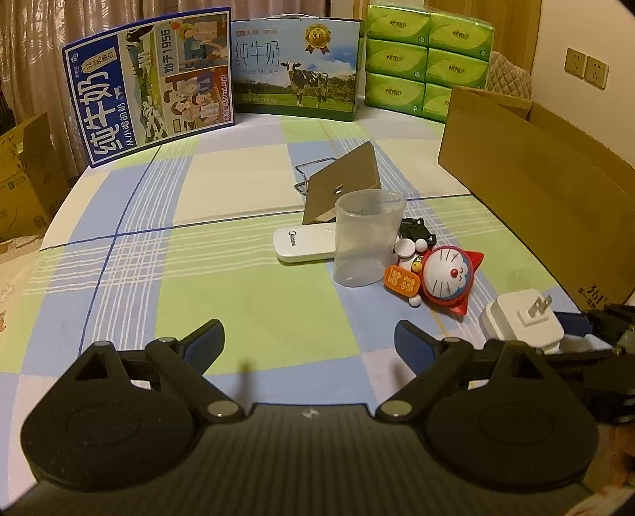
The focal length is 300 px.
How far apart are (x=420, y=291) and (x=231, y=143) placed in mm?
357

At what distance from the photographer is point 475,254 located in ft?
0.67

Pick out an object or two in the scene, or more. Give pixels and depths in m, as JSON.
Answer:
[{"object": "white remote", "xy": [304, 246], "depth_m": 0.253}]

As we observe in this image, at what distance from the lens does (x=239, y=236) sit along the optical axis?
0.918ft

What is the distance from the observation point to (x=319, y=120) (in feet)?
1.69

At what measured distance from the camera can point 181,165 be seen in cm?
38.5

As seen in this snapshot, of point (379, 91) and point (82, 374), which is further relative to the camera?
point (379, 91)

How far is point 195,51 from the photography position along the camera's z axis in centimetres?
36.6

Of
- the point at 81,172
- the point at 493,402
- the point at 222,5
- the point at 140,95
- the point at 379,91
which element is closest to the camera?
the point at 493,402

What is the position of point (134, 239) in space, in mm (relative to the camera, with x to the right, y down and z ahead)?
(-184, -12, 273)

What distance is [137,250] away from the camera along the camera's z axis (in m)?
0.26

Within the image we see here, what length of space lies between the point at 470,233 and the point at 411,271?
4.98 inches

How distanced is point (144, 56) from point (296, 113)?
30.3 centimetres

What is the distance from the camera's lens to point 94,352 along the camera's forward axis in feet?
0.24

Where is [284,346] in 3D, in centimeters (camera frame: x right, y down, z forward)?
(-1.7, 6.5, 19.6)

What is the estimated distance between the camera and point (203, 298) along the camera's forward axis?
0.22 m

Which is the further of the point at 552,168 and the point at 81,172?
the point at 81,172

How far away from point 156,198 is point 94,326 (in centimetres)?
18.3
